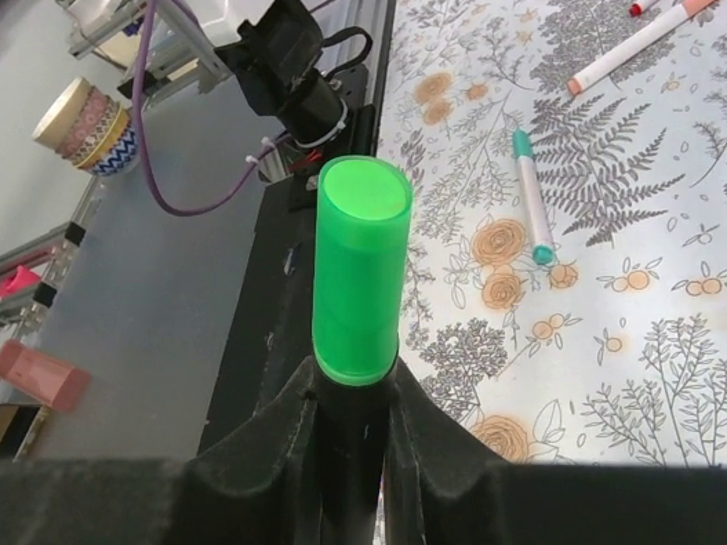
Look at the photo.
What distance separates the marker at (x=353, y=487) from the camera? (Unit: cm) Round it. 11 centimeters.
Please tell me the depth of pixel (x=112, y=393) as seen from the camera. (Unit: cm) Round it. 54 centimeters.
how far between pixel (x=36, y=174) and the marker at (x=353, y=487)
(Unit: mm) 2519 millimeters.
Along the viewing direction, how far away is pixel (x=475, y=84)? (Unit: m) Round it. 0.50 meters.
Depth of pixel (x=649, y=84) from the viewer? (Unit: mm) 389 millimeters.
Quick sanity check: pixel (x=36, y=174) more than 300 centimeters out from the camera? No.
